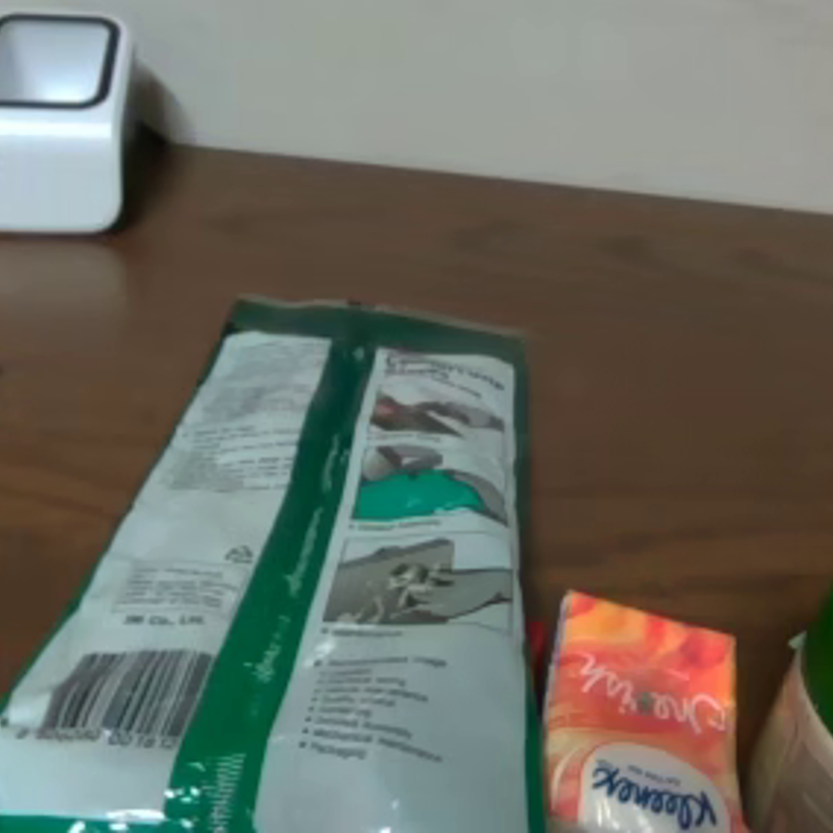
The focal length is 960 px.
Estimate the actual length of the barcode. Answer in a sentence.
Judging from the image, the barcode is about 37 mm long.

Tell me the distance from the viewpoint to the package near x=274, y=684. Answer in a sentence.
Relative to the camera, the package near x=274, y=684 sits at a depth of 236 mm.

